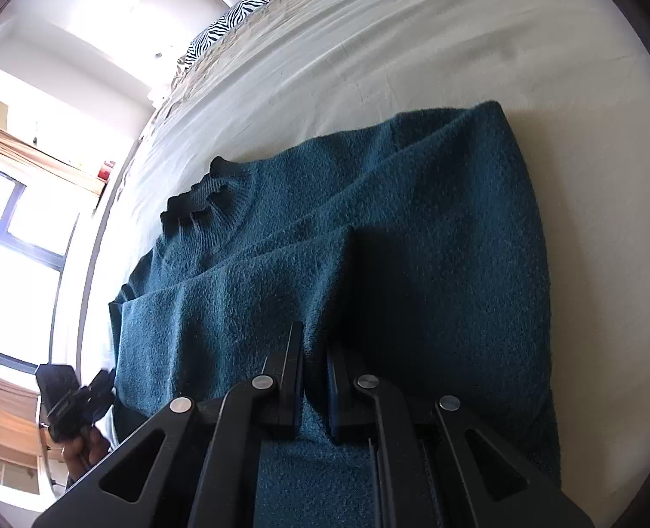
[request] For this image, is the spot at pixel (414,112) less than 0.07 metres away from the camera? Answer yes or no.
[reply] No
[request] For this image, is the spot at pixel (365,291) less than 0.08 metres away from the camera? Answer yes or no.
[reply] No
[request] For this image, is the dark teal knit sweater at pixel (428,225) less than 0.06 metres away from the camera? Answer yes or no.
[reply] No
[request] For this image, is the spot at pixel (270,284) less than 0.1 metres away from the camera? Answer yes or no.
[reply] No
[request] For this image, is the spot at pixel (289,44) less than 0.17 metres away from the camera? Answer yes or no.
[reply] No
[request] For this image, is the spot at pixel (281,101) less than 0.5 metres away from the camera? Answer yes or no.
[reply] Yes
